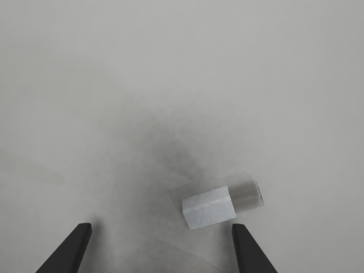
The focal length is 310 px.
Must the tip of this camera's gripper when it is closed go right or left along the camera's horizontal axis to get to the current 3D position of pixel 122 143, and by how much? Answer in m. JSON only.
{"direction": "left", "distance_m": 0.020}

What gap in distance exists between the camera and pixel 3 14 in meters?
0.13

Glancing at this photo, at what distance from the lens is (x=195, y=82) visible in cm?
14.1

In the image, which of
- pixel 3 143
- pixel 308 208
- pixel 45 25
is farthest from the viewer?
pixel 308 208

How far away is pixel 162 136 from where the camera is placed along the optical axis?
5.99 inches

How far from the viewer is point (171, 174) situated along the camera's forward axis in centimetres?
16.1

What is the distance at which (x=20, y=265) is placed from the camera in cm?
18.6

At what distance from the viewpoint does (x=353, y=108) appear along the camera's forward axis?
14.8 centimetres

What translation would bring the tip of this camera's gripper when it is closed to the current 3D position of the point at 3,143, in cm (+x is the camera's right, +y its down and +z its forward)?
(-7.8, -3.9, 0.7)

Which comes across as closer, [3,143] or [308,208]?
[3,143]

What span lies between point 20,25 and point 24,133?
0.165ft

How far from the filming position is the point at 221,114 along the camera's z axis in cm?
14.8

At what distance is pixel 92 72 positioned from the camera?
0.14 m

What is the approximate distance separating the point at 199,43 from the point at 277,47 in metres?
0.03

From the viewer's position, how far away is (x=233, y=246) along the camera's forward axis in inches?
7.23

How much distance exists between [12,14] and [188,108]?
0.08 meters

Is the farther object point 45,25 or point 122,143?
point 122,143

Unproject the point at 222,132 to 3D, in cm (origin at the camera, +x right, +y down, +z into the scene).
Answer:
(2.0, -0.2, 15.2)

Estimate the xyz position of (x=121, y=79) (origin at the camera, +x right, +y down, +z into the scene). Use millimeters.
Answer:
(-27, -26, 139)

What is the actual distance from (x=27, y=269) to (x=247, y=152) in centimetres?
15.0

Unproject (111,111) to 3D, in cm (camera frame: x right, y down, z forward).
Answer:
(-3.3, -1.2, 14.6)

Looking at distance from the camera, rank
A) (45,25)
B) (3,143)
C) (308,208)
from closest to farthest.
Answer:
(45,25), (3,143), (308,208)

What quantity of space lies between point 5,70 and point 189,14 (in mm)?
85

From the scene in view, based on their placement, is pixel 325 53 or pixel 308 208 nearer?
pixel 325 53

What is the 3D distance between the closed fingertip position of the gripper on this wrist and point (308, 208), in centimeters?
8.5

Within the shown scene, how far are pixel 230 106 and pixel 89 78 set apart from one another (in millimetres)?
65
